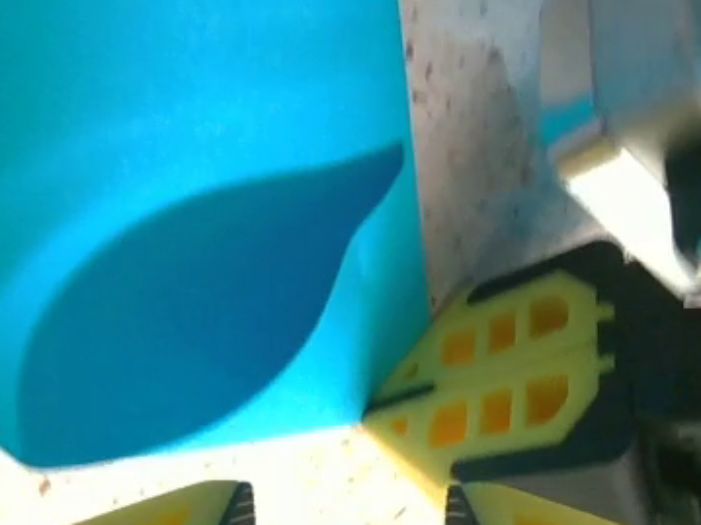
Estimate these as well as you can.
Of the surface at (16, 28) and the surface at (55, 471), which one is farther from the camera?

the surface at (55, 471)

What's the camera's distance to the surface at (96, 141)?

11.2 centimeters

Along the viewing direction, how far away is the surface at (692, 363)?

13.4 centimeters

